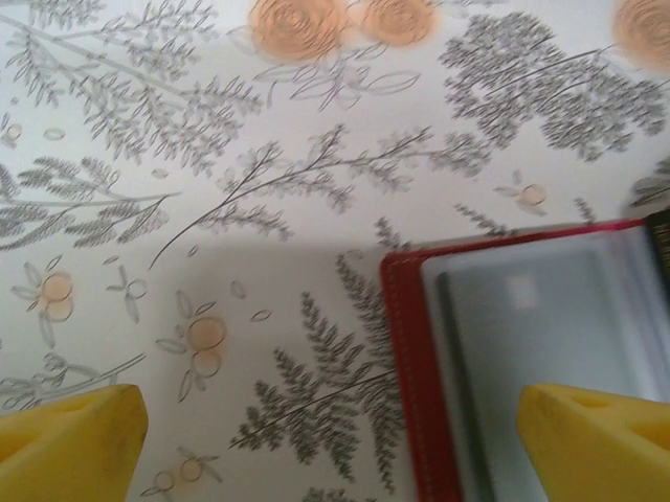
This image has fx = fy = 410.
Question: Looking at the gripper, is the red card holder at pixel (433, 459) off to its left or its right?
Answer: right

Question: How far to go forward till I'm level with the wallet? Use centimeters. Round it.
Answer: 4 cm

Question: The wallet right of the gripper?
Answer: yes

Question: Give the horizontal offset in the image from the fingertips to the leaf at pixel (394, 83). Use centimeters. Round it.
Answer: 2 cm to the right

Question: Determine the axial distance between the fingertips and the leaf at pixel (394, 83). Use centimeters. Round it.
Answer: 10 cm

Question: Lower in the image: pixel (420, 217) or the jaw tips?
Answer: the jaw tips

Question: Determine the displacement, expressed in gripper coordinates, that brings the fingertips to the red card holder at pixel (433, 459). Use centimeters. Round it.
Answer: 3 cm to the right / 4 cm down / 2 cm forward

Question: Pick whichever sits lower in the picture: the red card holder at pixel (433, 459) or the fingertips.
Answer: the red card holder at pixel (433, 459)

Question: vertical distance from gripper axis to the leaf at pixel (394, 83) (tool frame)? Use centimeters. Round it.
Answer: 6 cm up

